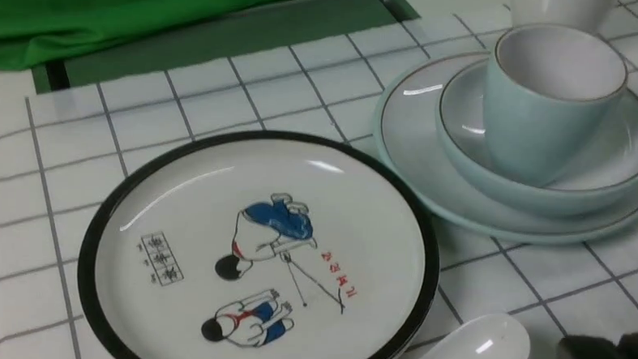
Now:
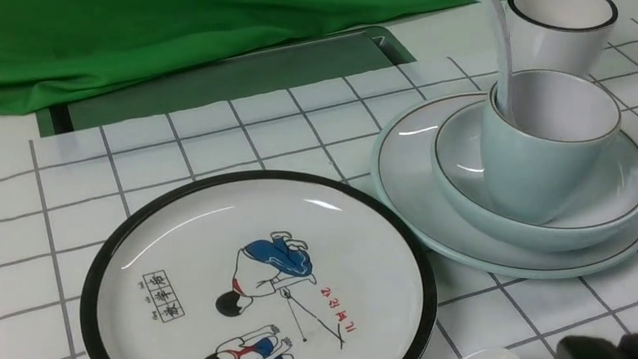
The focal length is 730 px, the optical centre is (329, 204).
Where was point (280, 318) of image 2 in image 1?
[280, 282]
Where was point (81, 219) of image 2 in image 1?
[78, 179]
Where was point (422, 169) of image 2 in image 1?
[426, 130]
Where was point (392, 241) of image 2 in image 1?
[395, 204]
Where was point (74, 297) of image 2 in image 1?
[72, 260]
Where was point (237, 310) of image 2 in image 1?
[236, 274]
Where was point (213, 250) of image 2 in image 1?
[212, 213]
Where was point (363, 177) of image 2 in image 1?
[366, 139]
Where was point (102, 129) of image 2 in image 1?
[99, 86]
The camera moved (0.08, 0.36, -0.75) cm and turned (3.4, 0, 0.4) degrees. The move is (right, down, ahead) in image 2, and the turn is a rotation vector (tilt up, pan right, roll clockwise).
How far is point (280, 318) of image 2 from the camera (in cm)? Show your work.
Same point in image 1: (280, 282)
Lens distortion: small
With the camera's turn undone = (280, 282) rotated by (-3.4, 0, -0.4) degrees = (280, 326)
Disparity in y = 326 - 318 = 8 px, too small to triangulate
Estimated depth ≈ 39.8 cm
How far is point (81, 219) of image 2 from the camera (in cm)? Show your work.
Same point in image 1: (78, 179)
Lens distortion: small
With the camera's turn undone = (78, 179) rotated by (-3.4, 0, -0.4) degrees = (78, 224)
Disparity in y = 224 - 219 = 5 px, too small to triangulate
Estimated depth ≈ 45.8 cm
